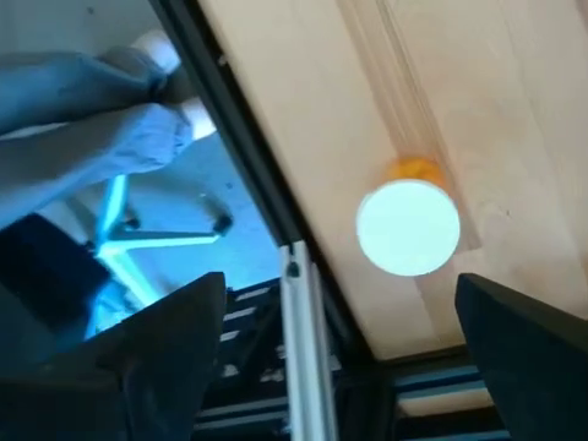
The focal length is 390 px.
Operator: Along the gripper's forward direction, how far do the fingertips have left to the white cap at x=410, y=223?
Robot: Around 63 mm to go.
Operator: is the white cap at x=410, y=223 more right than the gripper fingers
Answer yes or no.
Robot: Yes.
